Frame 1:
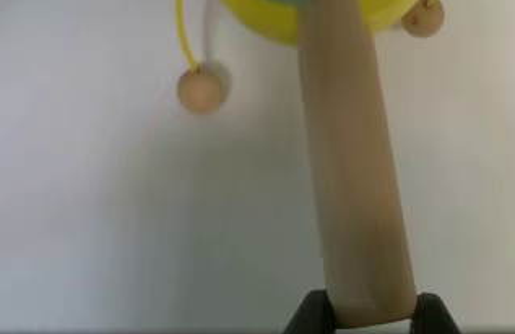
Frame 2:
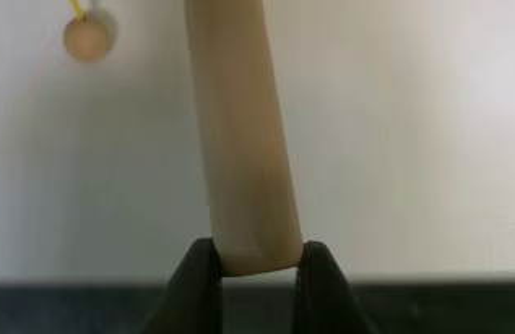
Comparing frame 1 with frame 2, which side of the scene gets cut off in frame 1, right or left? Right
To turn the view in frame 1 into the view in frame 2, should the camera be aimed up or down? Down
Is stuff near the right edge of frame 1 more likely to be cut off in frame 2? No
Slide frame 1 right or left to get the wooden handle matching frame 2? Left
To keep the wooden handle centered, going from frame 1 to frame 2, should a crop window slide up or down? Up
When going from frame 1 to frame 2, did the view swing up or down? Down
